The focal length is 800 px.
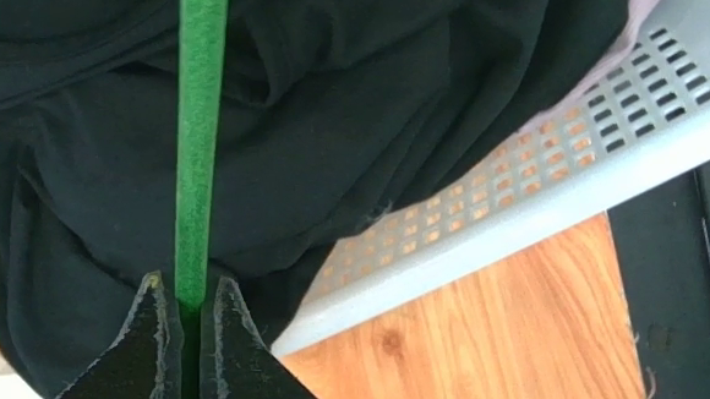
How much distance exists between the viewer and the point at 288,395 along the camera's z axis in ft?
0.30

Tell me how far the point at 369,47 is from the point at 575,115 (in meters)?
0.10

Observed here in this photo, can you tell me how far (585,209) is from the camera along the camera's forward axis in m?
0.29

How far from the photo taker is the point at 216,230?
299 millimetres

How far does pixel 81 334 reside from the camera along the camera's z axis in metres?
0.32

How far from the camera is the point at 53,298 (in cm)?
32.0

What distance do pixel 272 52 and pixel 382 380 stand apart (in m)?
0.23

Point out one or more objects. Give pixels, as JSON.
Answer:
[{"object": "hanger", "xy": [208, 29]}]

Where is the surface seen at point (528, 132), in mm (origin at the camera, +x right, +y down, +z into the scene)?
(68, -27, 346)

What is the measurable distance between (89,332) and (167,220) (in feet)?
0.23

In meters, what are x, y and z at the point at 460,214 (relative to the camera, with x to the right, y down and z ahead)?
(0.039, 0.006, 0.323)

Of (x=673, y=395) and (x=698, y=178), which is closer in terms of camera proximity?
(x=698, y=178)

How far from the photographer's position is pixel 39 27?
0.898 feet

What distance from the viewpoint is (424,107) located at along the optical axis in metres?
0.31

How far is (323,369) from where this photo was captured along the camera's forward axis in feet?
1.49

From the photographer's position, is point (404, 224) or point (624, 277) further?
point (624, 277)

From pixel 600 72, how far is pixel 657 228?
0.312 feet
